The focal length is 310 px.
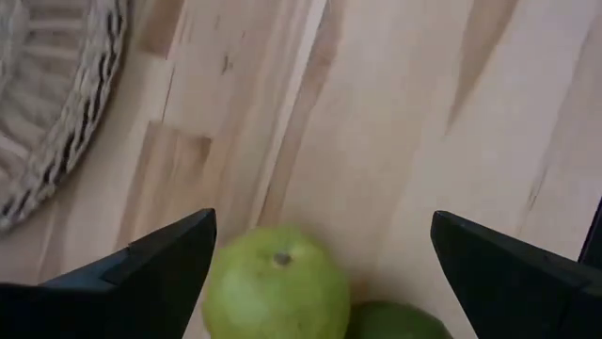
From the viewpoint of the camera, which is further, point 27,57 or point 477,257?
point 27,57

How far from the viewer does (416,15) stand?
0.667 feet

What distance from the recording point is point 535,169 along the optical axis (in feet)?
0.704

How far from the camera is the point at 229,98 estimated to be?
0.200m

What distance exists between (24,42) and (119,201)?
11.2 cm

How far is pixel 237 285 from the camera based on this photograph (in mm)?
157

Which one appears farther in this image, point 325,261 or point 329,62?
point 329,62

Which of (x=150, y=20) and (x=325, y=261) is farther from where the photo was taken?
(x=150, y=20)

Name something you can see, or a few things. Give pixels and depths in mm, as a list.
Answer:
- light green fruit (276,282): 156 mm
- darker green fruit (395,322): 177 mm

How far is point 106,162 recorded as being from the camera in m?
0.198

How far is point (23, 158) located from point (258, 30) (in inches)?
6.64

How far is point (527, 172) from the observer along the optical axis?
0.704ft

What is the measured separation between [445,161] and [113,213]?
228 mm

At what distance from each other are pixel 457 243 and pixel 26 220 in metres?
0.250

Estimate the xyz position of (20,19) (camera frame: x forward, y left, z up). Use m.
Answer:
(0.185, 0.173, 0.093)

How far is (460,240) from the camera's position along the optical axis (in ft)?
0.296

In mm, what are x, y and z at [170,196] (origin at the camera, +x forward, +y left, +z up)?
(203, 88, -16)

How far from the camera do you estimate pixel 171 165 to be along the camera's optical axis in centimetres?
20.1
